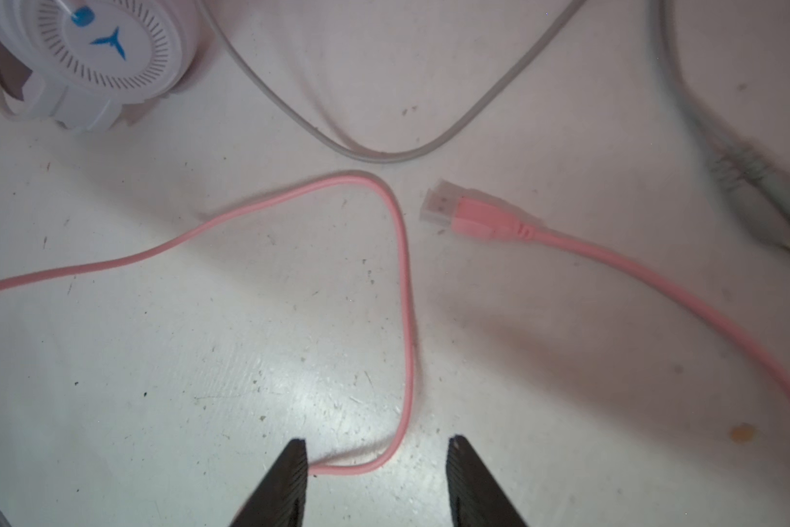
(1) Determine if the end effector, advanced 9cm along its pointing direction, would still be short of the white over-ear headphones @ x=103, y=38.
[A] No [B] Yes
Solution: [B] Yes
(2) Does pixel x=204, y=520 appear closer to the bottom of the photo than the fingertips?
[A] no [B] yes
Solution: [B] yes
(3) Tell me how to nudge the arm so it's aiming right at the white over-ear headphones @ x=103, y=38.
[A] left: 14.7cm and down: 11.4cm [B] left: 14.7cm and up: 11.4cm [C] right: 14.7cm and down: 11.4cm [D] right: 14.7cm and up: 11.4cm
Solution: [B] left: 14.7cm and up: 11.4cm
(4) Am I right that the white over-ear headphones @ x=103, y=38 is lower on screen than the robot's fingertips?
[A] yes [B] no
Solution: [B] no
